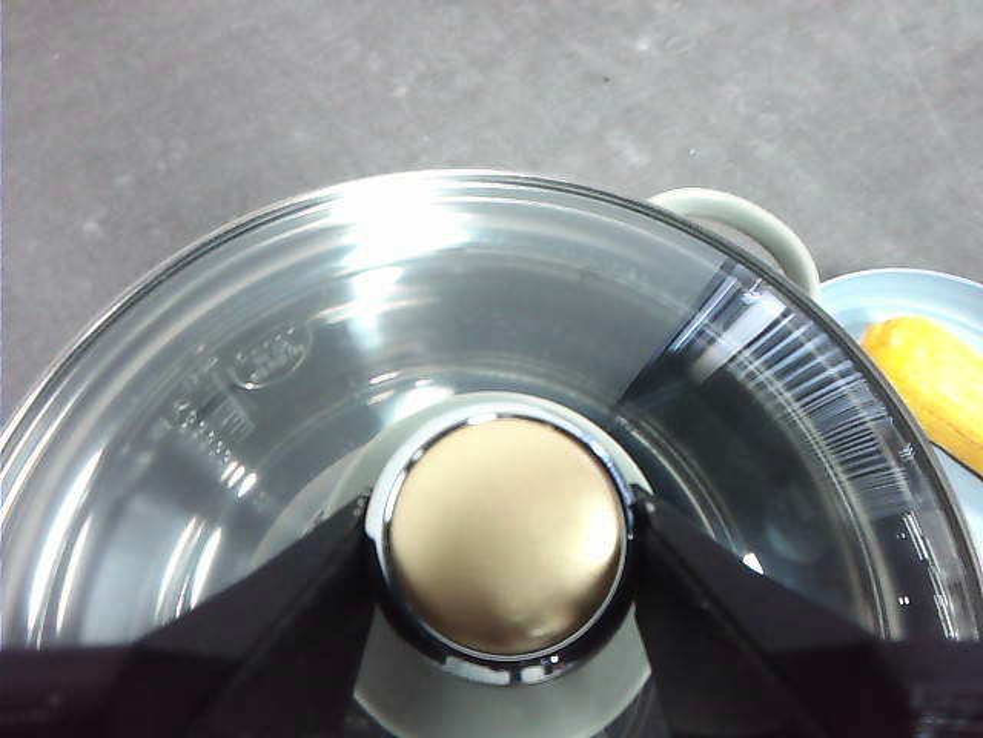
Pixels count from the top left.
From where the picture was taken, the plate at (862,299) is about 36cm away.
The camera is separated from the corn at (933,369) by 32cm.
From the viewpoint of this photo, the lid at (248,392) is 21cm away.
